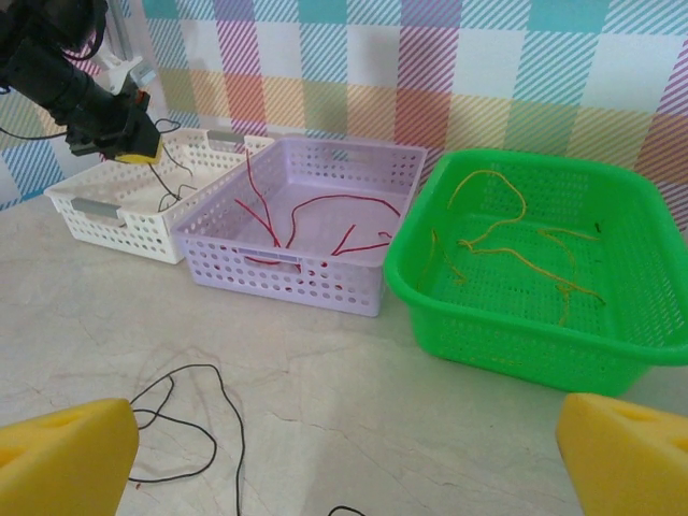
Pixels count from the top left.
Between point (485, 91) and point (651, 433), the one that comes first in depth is point (651, 433).
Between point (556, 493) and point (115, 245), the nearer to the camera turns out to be point (556, 493).
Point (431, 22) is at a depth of 60 centimetres.
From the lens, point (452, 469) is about 33 centimetres away.
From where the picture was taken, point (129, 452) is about 9 centimetres away.
